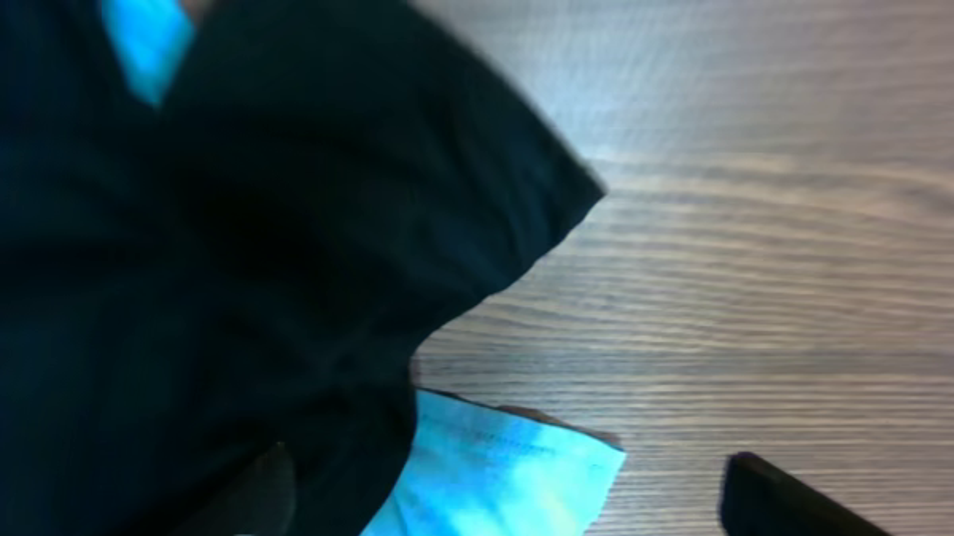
[INFO] fingertip-to-black fabric located at column 256, row 231 distance (centimeters): 12
